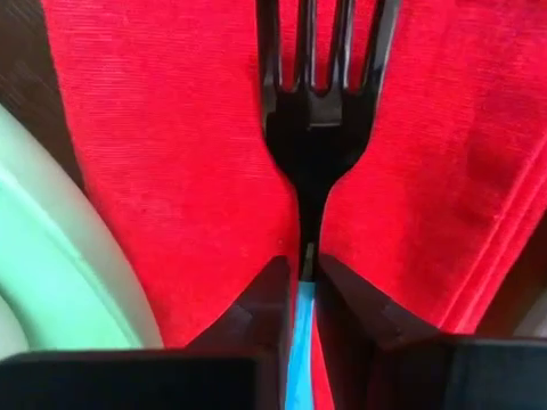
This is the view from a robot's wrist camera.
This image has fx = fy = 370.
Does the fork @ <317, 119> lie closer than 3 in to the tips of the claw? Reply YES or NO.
YES
